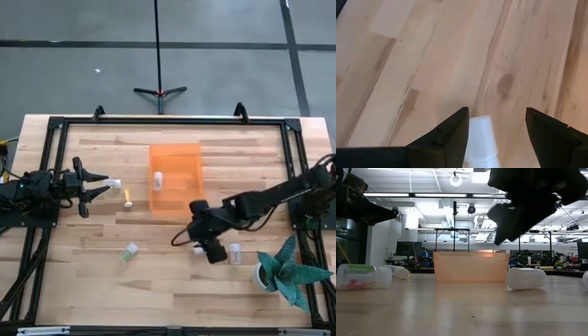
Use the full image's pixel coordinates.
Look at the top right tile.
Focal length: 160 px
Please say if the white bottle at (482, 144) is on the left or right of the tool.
left
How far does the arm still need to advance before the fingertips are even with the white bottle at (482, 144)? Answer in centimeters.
3.9 centimeters
